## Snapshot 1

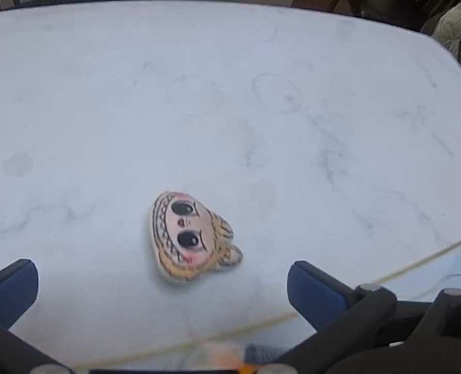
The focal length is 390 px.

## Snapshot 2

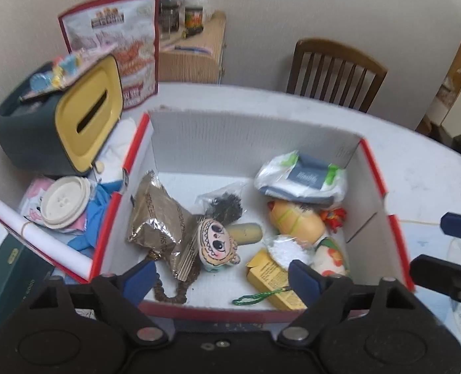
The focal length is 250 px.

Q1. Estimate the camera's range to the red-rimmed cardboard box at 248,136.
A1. approximately 30.9cm

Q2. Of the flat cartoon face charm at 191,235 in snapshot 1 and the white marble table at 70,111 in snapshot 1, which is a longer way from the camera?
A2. the white marble table

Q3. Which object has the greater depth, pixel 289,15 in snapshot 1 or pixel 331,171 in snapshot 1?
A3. pixel 289,15 in snapshot 1

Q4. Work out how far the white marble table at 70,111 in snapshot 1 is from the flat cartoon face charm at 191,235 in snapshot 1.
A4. approximately 13.5cm

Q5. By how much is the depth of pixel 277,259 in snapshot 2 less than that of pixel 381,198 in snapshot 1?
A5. 4.9cm

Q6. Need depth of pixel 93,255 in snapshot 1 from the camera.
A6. approximately 21.2cm

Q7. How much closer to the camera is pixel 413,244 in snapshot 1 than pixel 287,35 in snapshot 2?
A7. 66.7cm

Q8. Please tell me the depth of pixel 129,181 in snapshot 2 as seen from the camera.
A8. approximately 22.5cm

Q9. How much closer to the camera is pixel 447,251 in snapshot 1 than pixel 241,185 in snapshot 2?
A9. 6.6cm

